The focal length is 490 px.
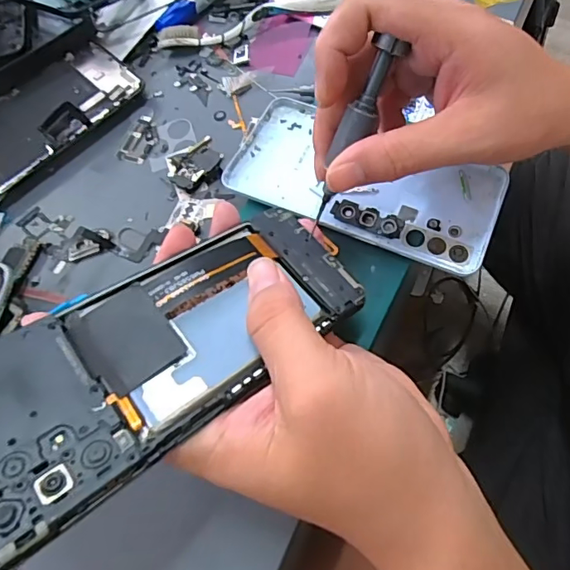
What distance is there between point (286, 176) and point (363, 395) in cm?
15.9

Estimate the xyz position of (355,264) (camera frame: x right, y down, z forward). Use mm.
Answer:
(41, -13, 281)

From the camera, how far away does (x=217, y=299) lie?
0.770 feet

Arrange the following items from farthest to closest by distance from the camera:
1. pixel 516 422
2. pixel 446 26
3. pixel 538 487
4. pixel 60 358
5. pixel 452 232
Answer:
pixel 516 422
pixel 538 487
pixel 452 232
pixel 60 358
pixel 446 26

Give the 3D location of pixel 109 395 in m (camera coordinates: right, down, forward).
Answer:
(-0.060, 0.036, 0.209)

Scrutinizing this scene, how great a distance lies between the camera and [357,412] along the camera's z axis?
0.19 metres

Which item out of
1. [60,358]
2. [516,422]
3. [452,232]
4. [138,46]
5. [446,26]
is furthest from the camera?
[516,422]

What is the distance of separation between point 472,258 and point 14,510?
0.695ft

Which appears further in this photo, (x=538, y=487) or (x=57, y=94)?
(x=538, y=487)

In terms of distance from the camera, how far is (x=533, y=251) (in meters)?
0.54

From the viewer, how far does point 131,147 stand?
14.17 inches

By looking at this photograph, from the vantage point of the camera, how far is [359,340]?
0.860ft

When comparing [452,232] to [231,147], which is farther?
[231,147]

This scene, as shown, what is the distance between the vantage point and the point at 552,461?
47.9 cm

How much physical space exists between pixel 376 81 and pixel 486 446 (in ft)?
1.41

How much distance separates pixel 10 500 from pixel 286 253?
0.13 meters

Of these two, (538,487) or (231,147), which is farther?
(538,487)

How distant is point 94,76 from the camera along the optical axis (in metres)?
0.37

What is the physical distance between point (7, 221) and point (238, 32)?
205 millimetres

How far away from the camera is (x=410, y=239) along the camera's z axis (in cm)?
27.5

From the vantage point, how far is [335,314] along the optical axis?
236 millimetres

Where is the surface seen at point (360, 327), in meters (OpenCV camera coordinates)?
(0.042, 0.020, 0.265)

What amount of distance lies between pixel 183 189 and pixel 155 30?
5.90 inches
